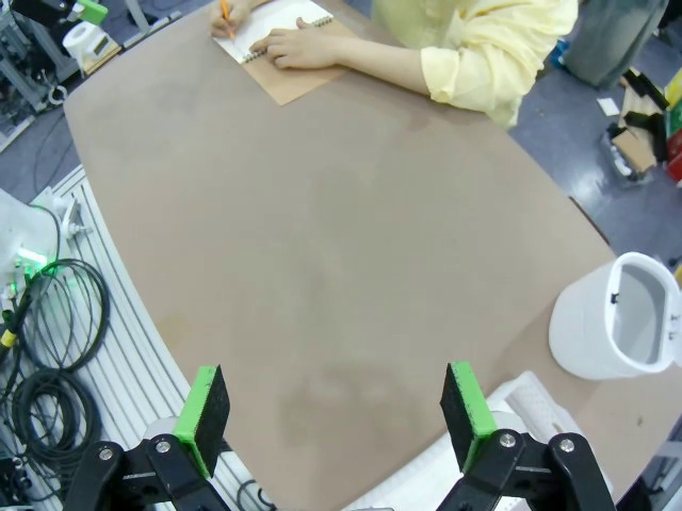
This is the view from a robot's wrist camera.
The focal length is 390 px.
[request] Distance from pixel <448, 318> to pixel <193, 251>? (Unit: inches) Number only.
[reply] 13.8
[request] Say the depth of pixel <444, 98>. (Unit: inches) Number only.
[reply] 21.0
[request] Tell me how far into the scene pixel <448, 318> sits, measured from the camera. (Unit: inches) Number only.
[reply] 18.6
